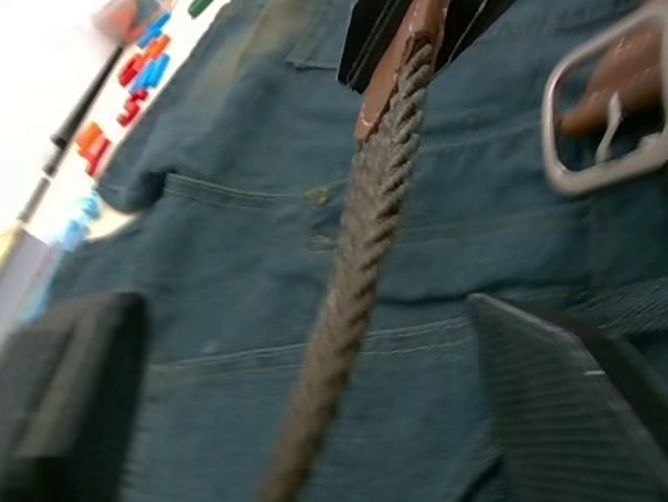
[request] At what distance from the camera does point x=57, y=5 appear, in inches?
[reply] 27.9
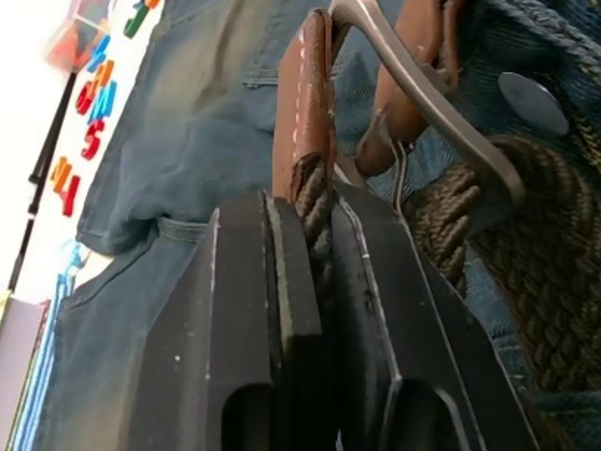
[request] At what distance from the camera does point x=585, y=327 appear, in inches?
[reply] 3.8
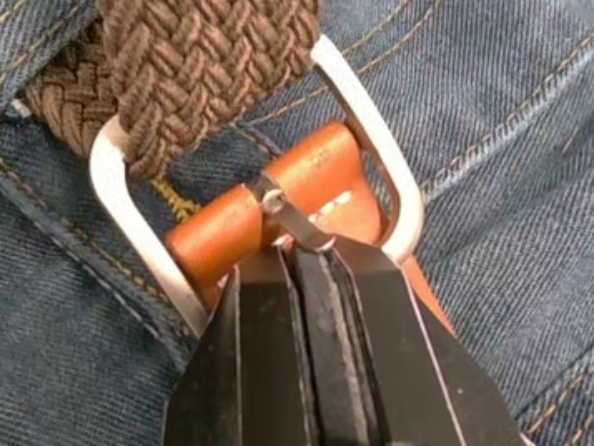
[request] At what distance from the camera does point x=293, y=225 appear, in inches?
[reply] 3.8
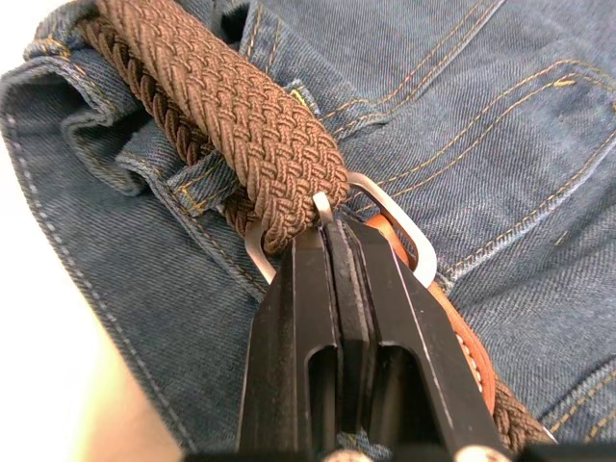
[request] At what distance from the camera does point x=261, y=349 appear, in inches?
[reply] 2.4
